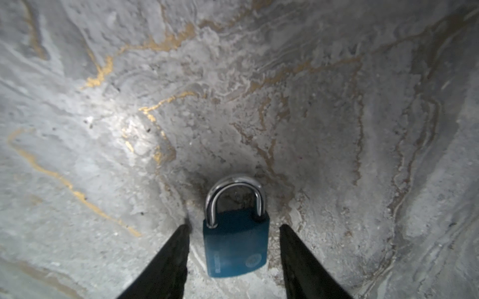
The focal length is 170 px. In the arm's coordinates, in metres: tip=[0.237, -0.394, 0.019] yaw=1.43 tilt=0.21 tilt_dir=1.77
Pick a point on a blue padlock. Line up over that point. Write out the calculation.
Blue padlock: pixel (234, 248)
Going straight down, the gripper lands at: (234, 236)
Offset right in the image ≈ -0.001 m
Offset up in the image ≈ 0.000 m
Image right, in the arm's axes = (cos(yaw), sin(yaw)) = (cos(1.43), sin(1.43)) = (0.140, 0.990)
Image up, in the arm's axes = (-sin(yaw), cos(yaw)) = (-0.990, 0.140)
Move = offset right × image right + offset up × image up = -0.001 × (0.140, 0.990) + 0.000 × (-0.990, 0.140) = (0.000, -0.001) m
Target = tip + move = (0.237, -0.394) + (0.000, -0.001) = (0.237, -0.395) m
Distance to move = √(0.000² + (-0.001)²) = 0.001 m
Lined up before moving (within 0.02 m)? 0.001 < 0.02, so yes
